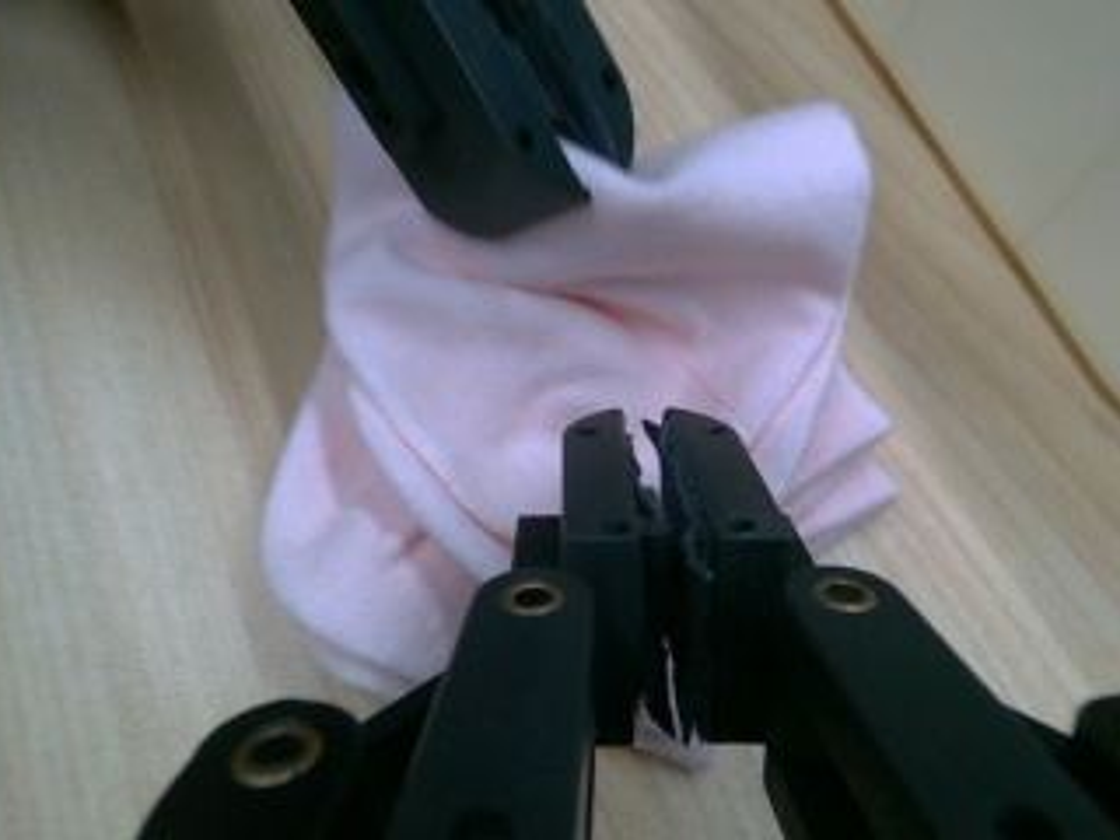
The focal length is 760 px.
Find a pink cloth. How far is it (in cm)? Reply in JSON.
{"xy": [659, 302], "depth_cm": 10.7}
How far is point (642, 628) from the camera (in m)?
0.068
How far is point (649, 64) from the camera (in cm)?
17.8
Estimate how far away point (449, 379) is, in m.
0.106
